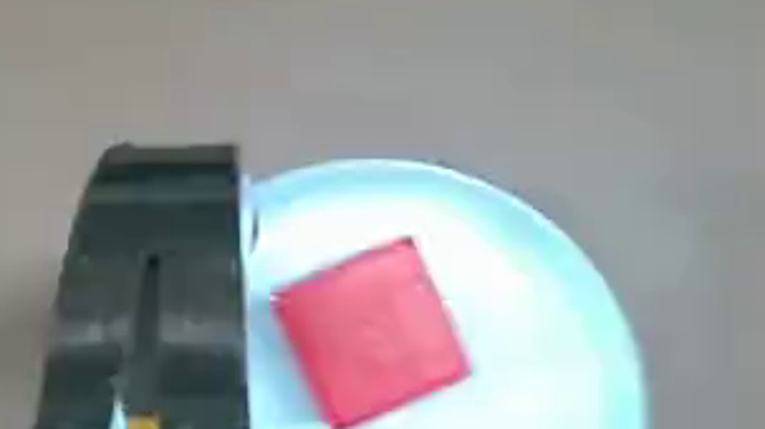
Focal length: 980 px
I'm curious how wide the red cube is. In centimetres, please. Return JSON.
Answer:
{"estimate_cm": 4.7}
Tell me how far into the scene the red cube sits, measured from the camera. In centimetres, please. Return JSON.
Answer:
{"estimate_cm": 29.7}
